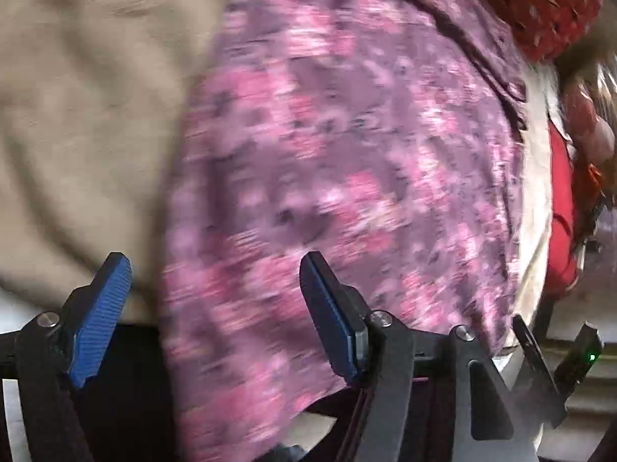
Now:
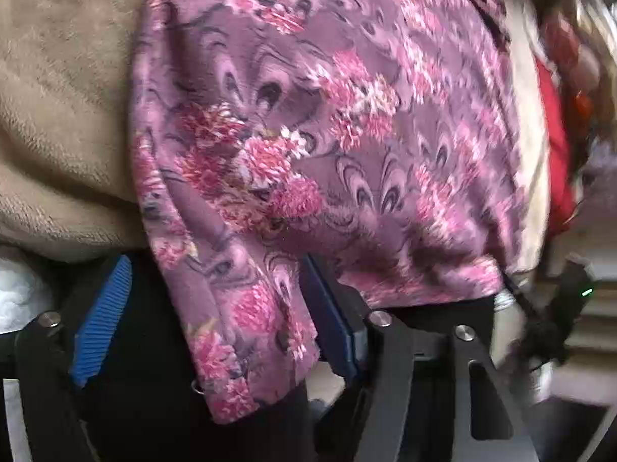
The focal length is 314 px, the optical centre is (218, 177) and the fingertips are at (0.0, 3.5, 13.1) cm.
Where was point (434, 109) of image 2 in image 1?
[435, 217]
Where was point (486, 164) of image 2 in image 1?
[480, 260]
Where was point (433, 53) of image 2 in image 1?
[445, 159]
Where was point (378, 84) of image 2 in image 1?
[384, 204]
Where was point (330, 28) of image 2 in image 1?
[350, 150]
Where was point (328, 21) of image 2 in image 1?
[348, 143]
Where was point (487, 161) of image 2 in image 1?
[481, 256]
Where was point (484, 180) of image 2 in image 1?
[475, 276]
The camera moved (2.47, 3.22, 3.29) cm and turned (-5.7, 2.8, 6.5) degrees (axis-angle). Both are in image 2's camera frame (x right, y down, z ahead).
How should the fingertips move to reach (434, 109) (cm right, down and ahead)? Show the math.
Match in image 1: (435, 217)
Lens distortion: too large to triangulate
Depth: about 16.9 cm
Right of the camera: about 14.4 cm
Down from the camera: about -4.6 cm
From the fingertips = (right, down, depth) - fingertips = (14.4, -4.6, 16.9) - (0.0, 3.5, 13.1) = (14.4, -8.1, 3.8) cm
Between the fingers? no
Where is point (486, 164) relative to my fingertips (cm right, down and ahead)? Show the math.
Match in image 1: (480, 260)
Lens distortion: too large to triangulate
Depth: about 18.2 cm
Right of the camera: about 21.5 cm
Down from the camera: about -1.0 cm
From the fingertips = (right, down, depth) - fingertips = (21.5, -1.0, 18.2) - (0.0, 3.5, 13.1) = (21.5, -4.5, 5.1) cm
Between the fingers? no
